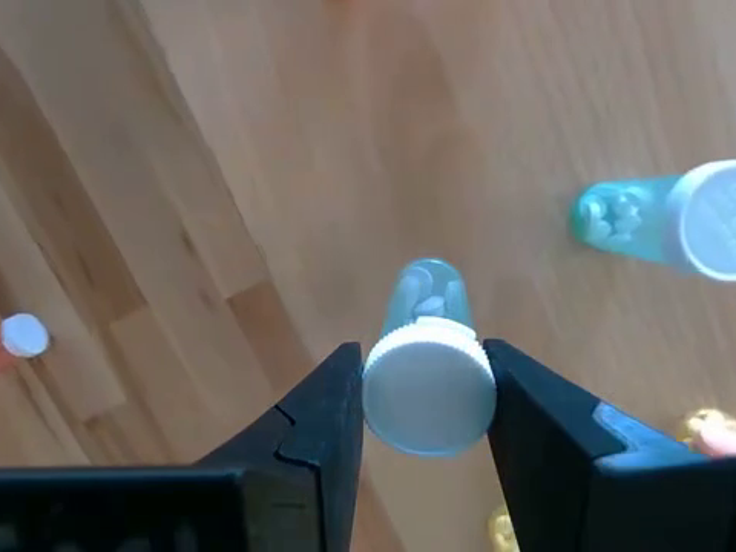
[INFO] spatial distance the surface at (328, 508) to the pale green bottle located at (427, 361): 3 centimetres
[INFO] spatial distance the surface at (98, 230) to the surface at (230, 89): 20 centimetres
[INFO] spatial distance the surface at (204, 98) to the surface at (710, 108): 17 centimetres
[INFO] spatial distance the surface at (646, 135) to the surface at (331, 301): 12 centimetres
